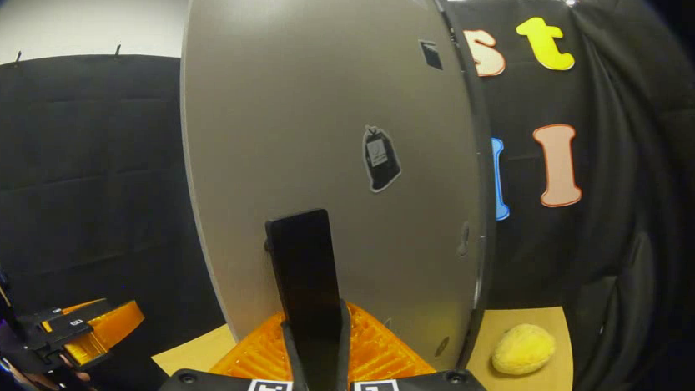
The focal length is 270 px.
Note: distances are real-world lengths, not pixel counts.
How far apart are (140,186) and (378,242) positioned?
2.902 ft

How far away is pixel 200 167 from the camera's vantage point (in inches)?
3.70

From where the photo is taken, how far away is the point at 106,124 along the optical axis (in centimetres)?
59.0

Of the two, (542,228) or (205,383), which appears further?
(542,228)

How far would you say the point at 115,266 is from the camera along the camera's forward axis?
611mm

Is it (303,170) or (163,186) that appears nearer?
(303,170)

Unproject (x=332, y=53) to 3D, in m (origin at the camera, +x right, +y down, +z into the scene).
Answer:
(-0.007, -0.101, 0.146)

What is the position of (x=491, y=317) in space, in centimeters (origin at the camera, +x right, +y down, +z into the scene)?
(51.6, 47.7, 75.3)

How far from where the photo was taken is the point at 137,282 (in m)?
0.662

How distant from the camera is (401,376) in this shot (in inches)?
2.79

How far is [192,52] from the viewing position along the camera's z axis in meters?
0.087

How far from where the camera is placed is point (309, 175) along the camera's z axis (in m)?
0.135

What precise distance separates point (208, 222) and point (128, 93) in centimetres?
98.4

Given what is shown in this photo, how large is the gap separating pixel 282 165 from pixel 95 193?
0.899 m

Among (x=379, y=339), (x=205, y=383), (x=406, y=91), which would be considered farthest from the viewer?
(x=406, y=91)

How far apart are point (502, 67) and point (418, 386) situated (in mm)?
1031

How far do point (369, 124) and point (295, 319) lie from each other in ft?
0.447

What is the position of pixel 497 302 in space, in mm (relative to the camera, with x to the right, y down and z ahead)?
(588, 460, 836)

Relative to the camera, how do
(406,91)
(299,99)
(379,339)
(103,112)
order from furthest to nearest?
(103,112) → (406,91) → (299,99) → (379,339)

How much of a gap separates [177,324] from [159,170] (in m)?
0.654

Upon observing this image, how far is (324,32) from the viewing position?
0.142m

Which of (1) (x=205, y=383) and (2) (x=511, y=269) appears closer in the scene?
(1) (x=205, y=383)

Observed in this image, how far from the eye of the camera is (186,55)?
85 millimetres
